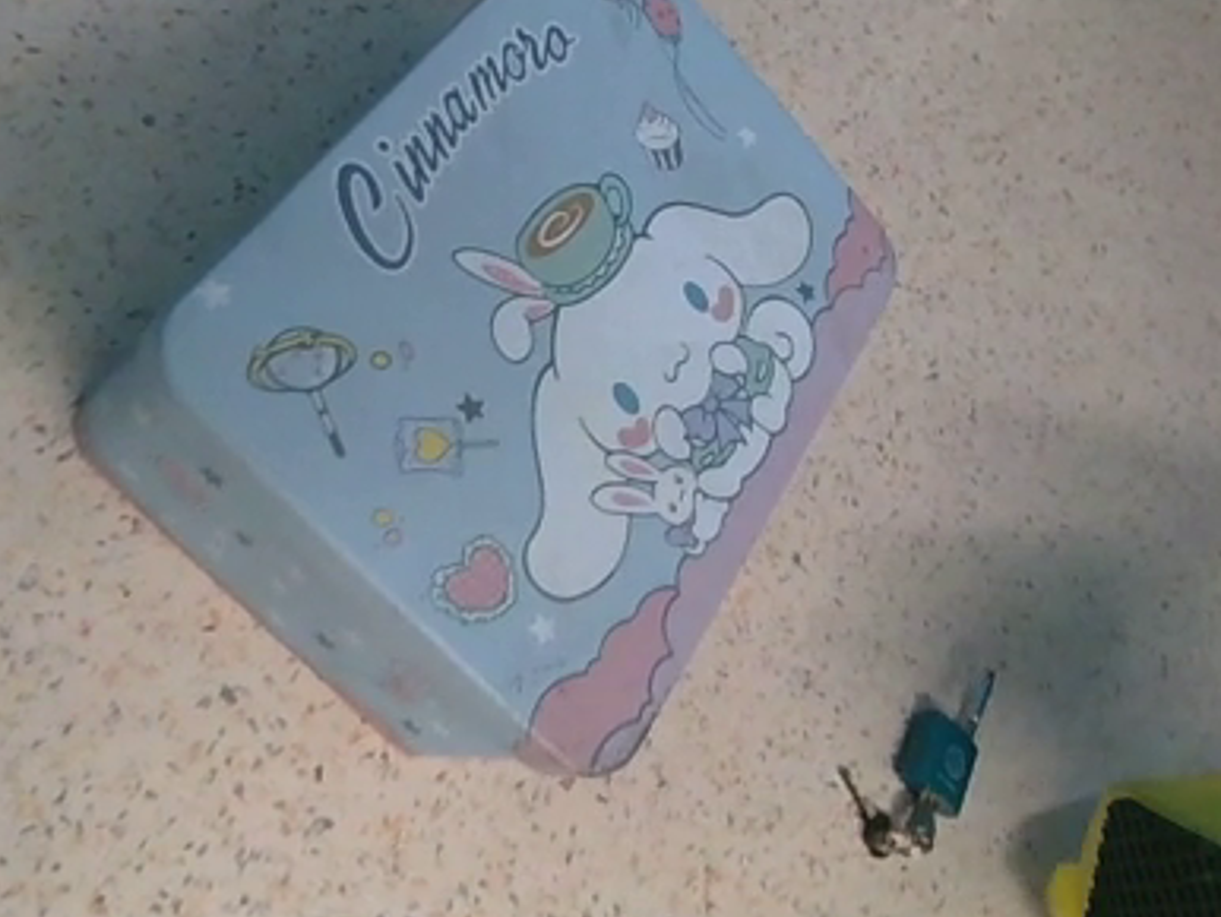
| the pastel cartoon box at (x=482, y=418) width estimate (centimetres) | 12.6 |
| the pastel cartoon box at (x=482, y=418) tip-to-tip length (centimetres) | 18.1 |
